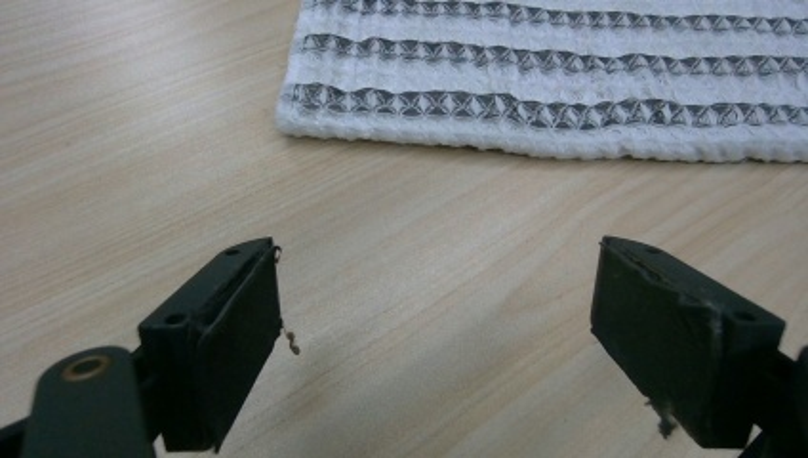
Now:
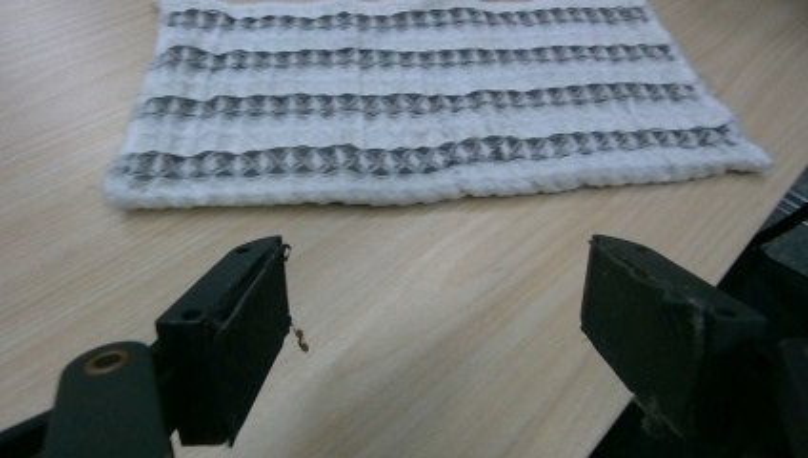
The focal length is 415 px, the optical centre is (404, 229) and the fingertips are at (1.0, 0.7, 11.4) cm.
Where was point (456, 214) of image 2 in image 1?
[612, 173]
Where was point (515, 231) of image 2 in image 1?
[674, 197]
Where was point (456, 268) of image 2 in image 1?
[617, 224]
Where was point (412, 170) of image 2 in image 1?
[570, 125]
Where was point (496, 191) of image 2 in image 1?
[657, 154]
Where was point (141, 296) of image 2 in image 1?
[311, 217]
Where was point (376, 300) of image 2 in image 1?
[540, 245]
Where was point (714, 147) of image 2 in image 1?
out of view
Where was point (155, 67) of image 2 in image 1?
[310, 6]
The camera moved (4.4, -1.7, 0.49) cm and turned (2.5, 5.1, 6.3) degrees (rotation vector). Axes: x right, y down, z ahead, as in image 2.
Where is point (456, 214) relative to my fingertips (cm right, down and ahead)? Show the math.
Match in image 1: (612, 173)
Lens distortion: small
Corrected for the turn = (612, 173) rotated by (-2.5, -5.1, -6.3) degrees = (561, 174)
Parallax in x = 561 - 456 = 105 px
Pixels from centre = 561 - 404 = 157 px
Depth = (focal length * move right - pixels from centre * move ahead) / parallax = (415 * 4.4 - 157 * 0.49) / 105 = (1826 - 76.93) / 105 = 1749.07 / 105 = 16.7 cm
Right of the camera = (x - centre x) * depth / focal length = (456 - 404) * 16.7 / 415 = 2.1 cm
Down from the camera = (y - centre y) * depth / focal length = (214 - 229) * 16.7 / 415 = -0.6 cm
From the fingertips = (right, down, depth) - fingertips = (2.1, -0.6, 16.7) - (1.0, 0.7, 11.4) = (1.1, -1.3, 5.3) cm
Would closing now pinch that exact spot? no
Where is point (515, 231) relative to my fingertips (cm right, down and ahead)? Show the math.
Match in image 1: (674, 197)
Lens distortion: small
Corrected for the turn = (674, 197) rotated by (-2.5, -5.1, -6.3) degrees = (620, 190)
Parallax in x = 620 - 515 = 105 px
Pixels from centre = 620 - 404 = 216 px
Depth = (focal length * move right - pixels from centre * move ahead) / parallax = (415 * 4.4 - 216 * 0.49) / 105 = (1826 - 105.84) / 105 = 1720.16 / 105 = 16.4 cm
Right of the camera = (x - centre x) * depth / focal length = (515 - 404) * 16.4 / 415 = 4.4 cm
Down from the camera = (y - centre y) * depth / focal length = (231 - 229) * 16.4 / 415 = 0.1 cm
From the fingertips = (right, down, depth) - fingertips = (4.4, 0.1, 16.4) - (1.0, 0.7, 11.4) = (3.4, -0.6, 5.0) cm
Would closing now pinch that exact spot? no
